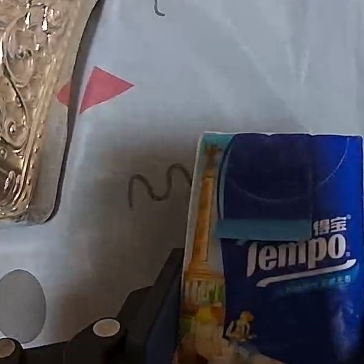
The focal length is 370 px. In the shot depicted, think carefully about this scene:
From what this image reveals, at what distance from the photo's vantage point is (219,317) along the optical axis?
3.63 inches

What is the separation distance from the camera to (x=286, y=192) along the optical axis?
3.85 inches

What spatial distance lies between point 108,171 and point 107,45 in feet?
0.237

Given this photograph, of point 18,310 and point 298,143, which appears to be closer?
point 298,143

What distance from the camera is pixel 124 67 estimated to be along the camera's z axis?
0.173 metres

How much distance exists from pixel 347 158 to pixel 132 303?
7.2cm

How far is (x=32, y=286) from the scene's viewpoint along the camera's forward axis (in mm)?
147

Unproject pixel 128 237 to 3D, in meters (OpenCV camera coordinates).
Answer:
(-0.021, 0.021, 0.142)

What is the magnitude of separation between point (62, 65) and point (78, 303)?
0.328 feet

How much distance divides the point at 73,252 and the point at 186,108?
0.077m

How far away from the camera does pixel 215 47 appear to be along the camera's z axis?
0.162 meters

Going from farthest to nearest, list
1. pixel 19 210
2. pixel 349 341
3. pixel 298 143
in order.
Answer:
pixel 19 210 > pixel 298 143 > pixel 349 341

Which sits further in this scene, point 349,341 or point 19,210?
point 19,210

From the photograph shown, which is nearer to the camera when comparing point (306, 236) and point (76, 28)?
point (306, 236)

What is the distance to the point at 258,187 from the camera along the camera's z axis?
101 mm

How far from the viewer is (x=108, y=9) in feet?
0.635

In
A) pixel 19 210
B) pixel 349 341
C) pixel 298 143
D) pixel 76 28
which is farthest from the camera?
pixel 76 28

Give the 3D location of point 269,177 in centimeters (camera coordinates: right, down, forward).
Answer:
(2.4, -0.1, 10.1)

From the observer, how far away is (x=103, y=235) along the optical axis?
0.475 feet

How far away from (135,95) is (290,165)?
0.090 metres

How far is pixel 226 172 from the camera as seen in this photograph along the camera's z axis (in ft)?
0.346

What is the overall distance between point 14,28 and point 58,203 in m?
0.075

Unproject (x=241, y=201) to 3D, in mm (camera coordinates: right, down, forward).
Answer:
(16, 6, 101)
